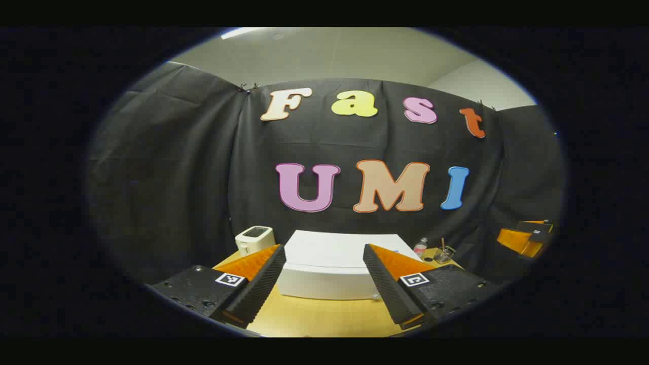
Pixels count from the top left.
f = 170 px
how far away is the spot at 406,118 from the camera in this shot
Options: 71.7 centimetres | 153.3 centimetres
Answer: 71.7 centimetres
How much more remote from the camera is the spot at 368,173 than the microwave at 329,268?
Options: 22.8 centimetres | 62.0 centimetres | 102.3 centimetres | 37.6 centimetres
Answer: 37.6 centimetres
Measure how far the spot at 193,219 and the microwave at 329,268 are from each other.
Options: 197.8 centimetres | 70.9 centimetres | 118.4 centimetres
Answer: 70.9 centimetres
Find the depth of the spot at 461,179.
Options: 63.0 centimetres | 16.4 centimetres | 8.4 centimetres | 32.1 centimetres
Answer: 63.0 centimetres
